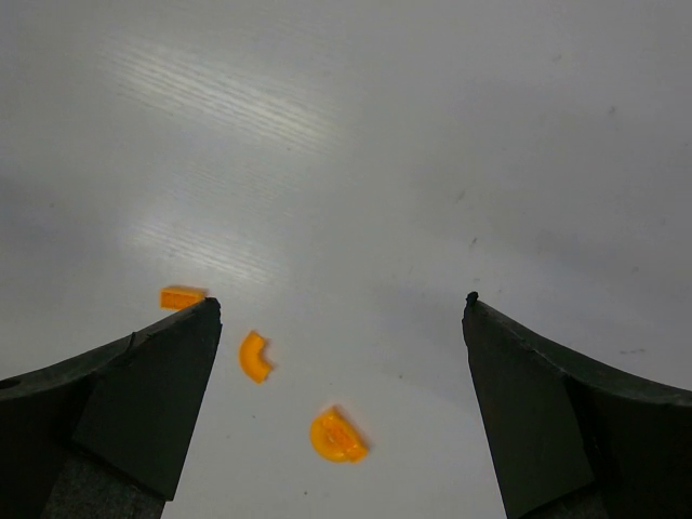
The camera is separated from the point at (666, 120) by 296 millimeters.
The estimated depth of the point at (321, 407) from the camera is 357 millimeters.
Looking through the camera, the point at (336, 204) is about 327 millimeters away.
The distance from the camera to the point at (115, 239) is 348 millimeters.
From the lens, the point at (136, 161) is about 335 millimeters away.
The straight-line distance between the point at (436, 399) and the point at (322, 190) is 192 millimeters.
